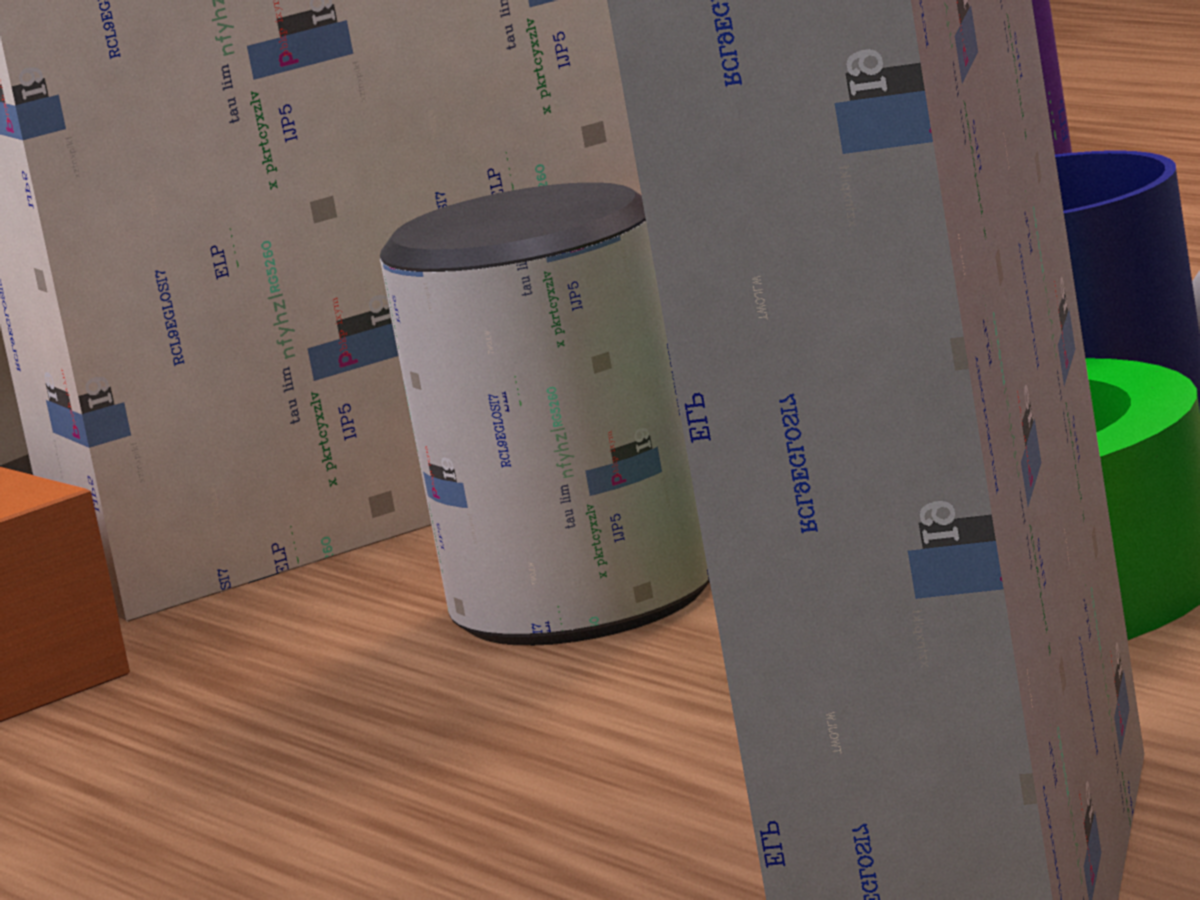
The can near (545, 413) sits 1.102 m from the camera.
The vector from pixel (1057, 275) to the can near (545, 413) has a length of 0.226 m.
Between pixel (739, 213) and pixel (1057, 275), the one that comes first in depth is pixel (739, 213).
The image puts pixel (1075, 511) at a depth of 0.891 m.
As far as I can tell, pixel (17, 430) is 1.398 m from the camera.
